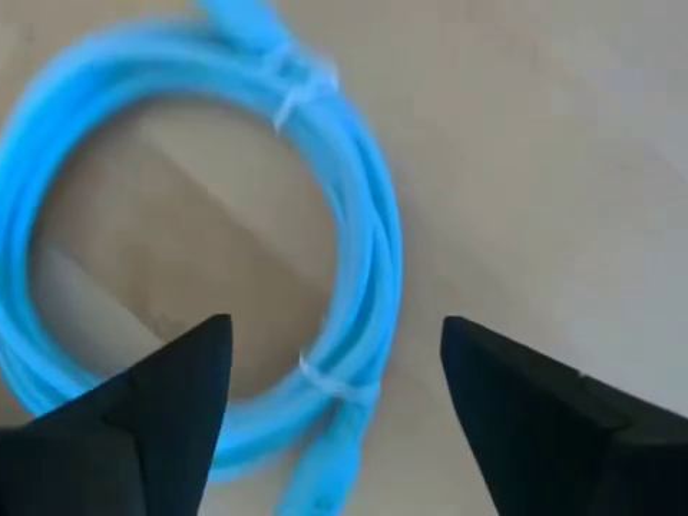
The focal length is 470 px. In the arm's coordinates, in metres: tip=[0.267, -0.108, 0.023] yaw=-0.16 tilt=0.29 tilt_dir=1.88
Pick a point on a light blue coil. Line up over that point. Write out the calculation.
Light blue coil: pixel (145, 59)
Spot straight below the gripper: (345, 317)
Offset right in the image ≈ -0.055 m
Offset up in the image ≈ 0.070 m
Image right, in the arm's axes = (cos(yaw), sin(yaw)) = (cos(-0.16), sin(-0.16)) = (0.987, -0.159)
Image up, in the arm's axes = (-sin(yaw), cos(yaw)) = (0.159, 0.987)
Move = offset right × image right + offset up × image up = -0.055 × (0.987, -0.159) + 0.070 × (0.159, 0.987) = (-0.043, 0.078) m
New position = tip + move = (0.267, -0.108) + (-0.043, 0.078) = (0.224, -0.030) m
Length of the move = √((-0.043)² + 0.078²) = 0.089 m
Lined up before moving (within 0.02 m)? 0.089 ≥ 0.02, so no
